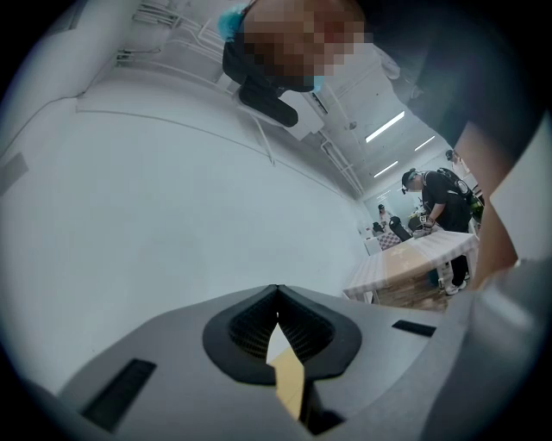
> Measured from the camera, is pixel (372, 127) farther than pixel (332, 218)? True or false?
true
> What's the camera's distance to pixel (291, 102)? [meters] A rough figure will do.
roughly 1.4 m
> So how far is pixel (372, 127) from pixel (292, 195)? [meters] A rough figure will do.
roughly 3.6 m
